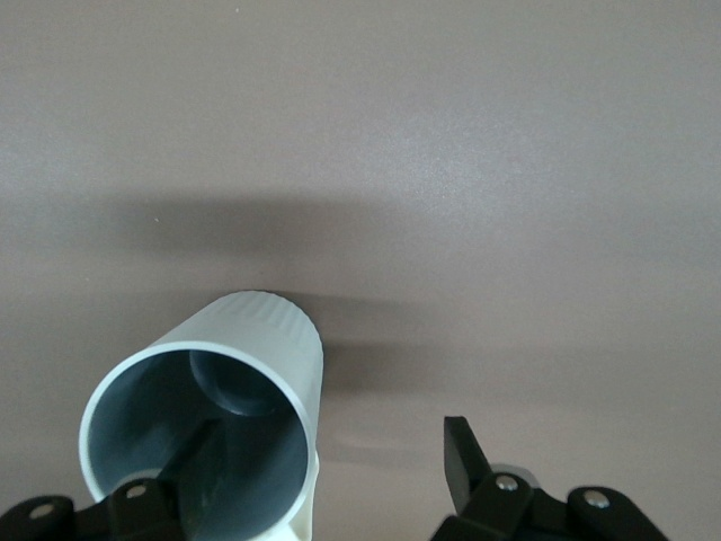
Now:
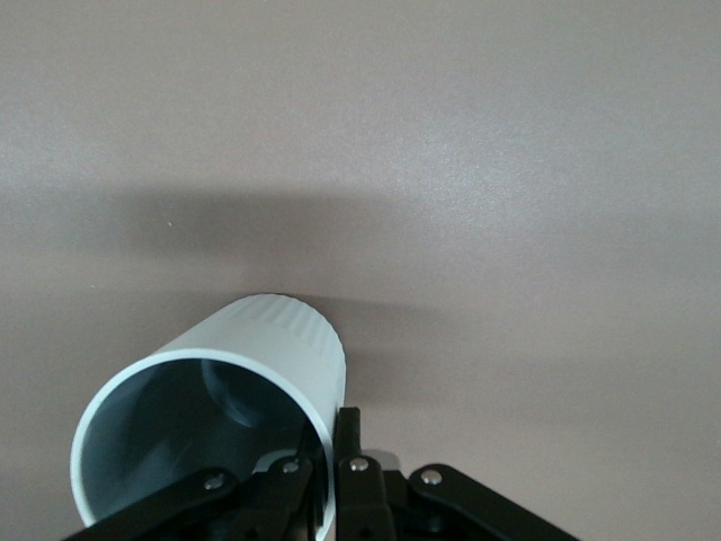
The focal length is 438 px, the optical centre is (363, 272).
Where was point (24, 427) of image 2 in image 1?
[28, 416]
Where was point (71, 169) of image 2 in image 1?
[64, 172]
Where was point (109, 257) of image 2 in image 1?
[103, 255]
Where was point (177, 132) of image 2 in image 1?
[163, 135]
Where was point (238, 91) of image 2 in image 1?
[221, 95]
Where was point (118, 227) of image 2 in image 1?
[110, 226]
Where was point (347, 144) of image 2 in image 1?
[327, 146]
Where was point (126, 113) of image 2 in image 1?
[115, 117]
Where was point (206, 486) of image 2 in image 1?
on the gripper
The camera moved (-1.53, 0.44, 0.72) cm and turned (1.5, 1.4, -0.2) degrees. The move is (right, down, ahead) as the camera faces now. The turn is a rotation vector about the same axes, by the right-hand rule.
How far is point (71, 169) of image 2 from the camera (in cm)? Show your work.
In image 1: (64, 172)
Lens distortion: small
Corrected for the turn = (64, 172) rotated by (-1.5, -1.4, 0.2) degrees = (50, 181)
Shift in x = 50 − 71 = -21 px
Pixels from centre = 50 − 363 = -313 px
Depth = (focal length × move right − pixels from centre × move ahead) ÷ shift = (438 × (-1.53) − (-313) × 0.72) ÷ (-21) = (-670.14 − (-225.36)) ÷ (-21) = -444.78 ÷ (-21) = 21.2 cm
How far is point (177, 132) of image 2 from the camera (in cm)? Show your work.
In image 1: (163, 135)
Lens distortion: small
Corrected for the turn = (163, 135) rotated by (-1.5, -1.4, 0.2) degrees = (152, 145)
Shift in x = 152 − 177 = -25 px
Pixels from centre = 152 − 363 = -211 px
Depth = (focal length × move right − pixels from centre × move ahead) ÷ shift = (438 × (-1.53) − (-211) × 0.72) ÷ (-25) = (-670.14 − (-151.92)) ÷ (-25) = -518.22 ÷ (-25) = 20.7 cm
